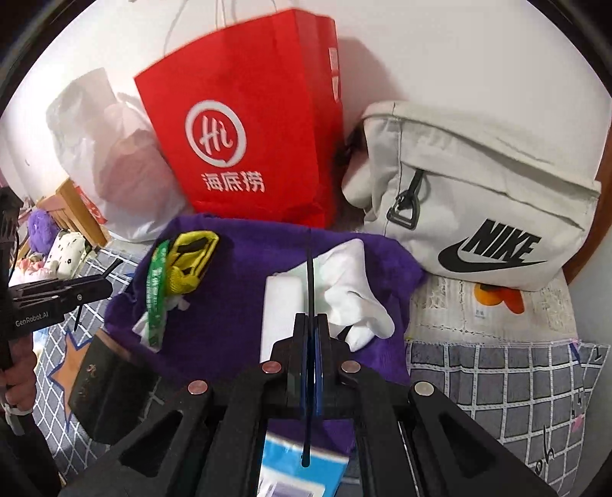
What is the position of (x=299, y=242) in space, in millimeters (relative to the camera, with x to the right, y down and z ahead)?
(-13, -21, 281)

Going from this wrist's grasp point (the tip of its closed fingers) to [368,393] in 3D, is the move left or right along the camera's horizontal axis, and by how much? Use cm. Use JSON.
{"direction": "right", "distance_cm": 1.7}

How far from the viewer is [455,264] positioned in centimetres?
22.0

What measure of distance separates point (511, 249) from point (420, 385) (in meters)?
0.212

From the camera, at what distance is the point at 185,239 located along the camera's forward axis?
0.959 ft

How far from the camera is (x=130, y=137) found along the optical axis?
10.12 inches

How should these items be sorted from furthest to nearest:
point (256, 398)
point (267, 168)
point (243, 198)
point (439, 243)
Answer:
point (243, 198), point (267, 168), point (439, 243), point (256, 398)

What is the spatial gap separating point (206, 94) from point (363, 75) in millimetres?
191

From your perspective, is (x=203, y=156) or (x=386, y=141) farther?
(x=203, y=156)

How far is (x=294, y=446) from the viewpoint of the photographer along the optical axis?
4.63 inches

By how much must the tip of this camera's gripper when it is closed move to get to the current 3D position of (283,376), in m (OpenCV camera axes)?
(-0.011, 0.005, -0.053)

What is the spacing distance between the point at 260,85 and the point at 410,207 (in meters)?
0.185

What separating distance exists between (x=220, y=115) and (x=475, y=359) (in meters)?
0.363

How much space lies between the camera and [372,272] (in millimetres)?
239

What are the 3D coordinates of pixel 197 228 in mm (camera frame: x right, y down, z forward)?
(-167, -47, 316)

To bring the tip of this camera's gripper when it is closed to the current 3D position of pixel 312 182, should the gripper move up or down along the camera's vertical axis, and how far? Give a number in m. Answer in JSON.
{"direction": "up", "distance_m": 0.119}

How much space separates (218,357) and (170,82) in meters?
0.308

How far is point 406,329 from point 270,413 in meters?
0.175

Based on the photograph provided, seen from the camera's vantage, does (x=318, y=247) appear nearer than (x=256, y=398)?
No

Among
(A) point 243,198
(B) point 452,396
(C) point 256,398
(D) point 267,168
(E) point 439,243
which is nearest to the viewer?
(C) point 256,398

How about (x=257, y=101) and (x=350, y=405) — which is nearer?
(x=350, y=405)

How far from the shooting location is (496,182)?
0.524 ft

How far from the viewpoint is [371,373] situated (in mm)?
74

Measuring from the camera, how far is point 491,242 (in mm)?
185

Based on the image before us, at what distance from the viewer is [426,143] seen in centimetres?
17.5

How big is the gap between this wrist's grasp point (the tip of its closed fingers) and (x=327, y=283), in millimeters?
84

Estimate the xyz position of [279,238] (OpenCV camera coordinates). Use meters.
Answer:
(-0.039, -0.027, 0.289)
